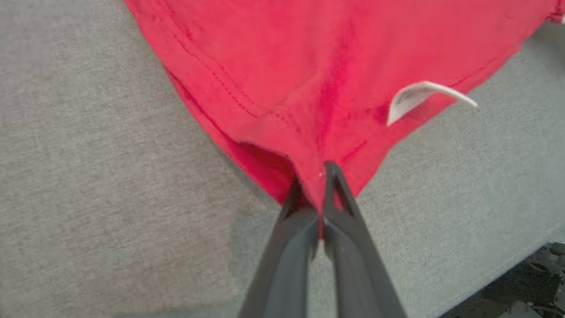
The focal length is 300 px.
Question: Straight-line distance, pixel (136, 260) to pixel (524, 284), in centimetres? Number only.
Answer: 56.0

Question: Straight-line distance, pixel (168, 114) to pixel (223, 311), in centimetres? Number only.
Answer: 11.3

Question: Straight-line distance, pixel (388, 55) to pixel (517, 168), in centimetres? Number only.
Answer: 14.1

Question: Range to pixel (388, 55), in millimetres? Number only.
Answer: 190

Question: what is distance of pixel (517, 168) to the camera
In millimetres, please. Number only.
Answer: 218

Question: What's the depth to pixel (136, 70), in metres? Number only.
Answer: 0.184

